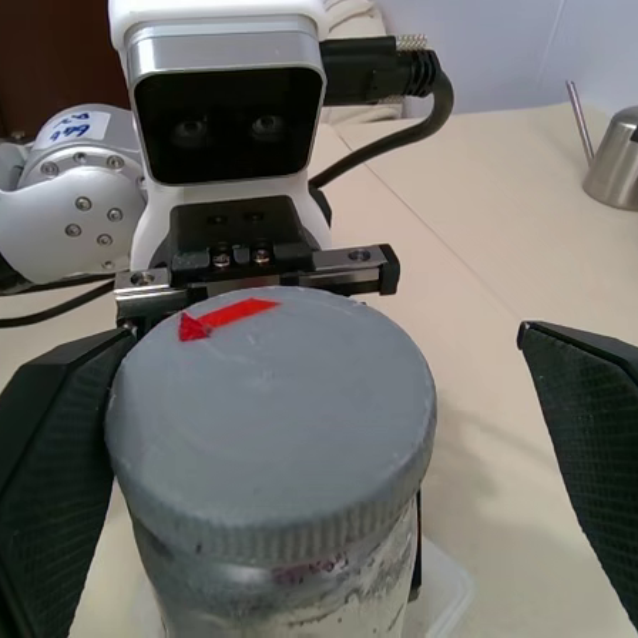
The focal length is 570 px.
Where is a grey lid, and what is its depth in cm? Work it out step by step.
Pixel: (271, 439)
Opposite edges: (106, 426), (433, 426)
Apparent size = 433 - 106 = 327 px
True size ≈ 4.5 cm
Depth = focal length * true size / apparent size = 570 * 4.5 / 327 = 7.8 cm
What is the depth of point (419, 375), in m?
0.08
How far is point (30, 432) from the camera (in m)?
0.06
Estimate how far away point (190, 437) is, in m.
0.07
